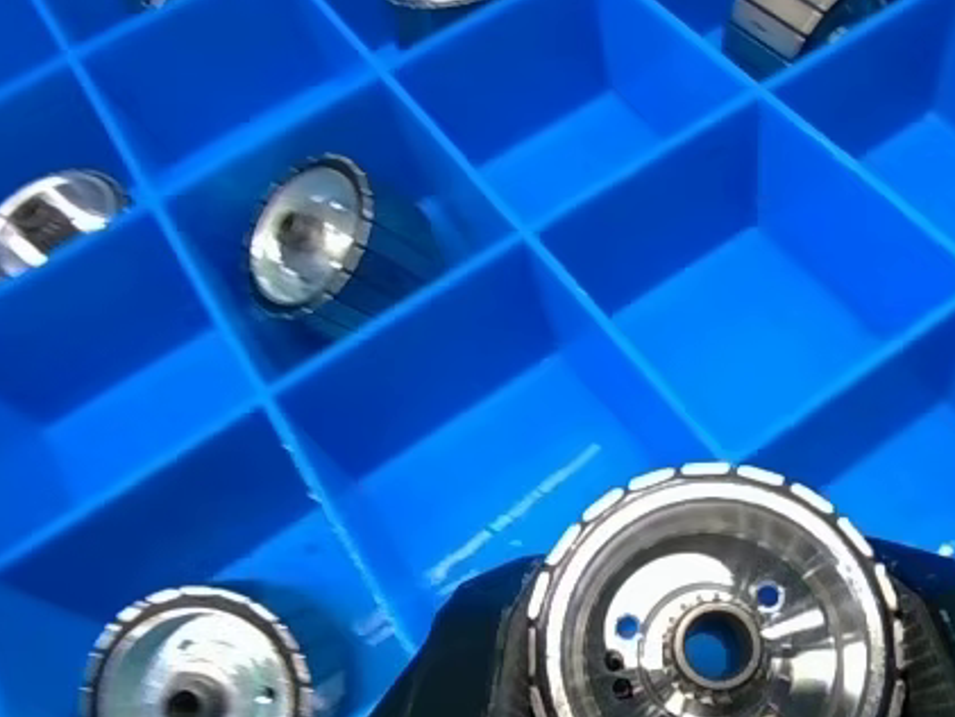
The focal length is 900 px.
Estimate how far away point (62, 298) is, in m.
0.166
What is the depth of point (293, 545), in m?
0.164
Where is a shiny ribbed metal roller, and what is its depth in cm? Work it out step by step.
Location: (720, 693)
Edges: (533, 665), (901, 651)
Size in pixels = √((901 - 533)² + (665 - 651)²) = 368 px
Real size ≈ 3.6 cm
Depth = focal length × real size / size in pixels = 900 × 3.6 / 368 = 8.8 cm
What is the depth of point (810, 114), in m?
0.172
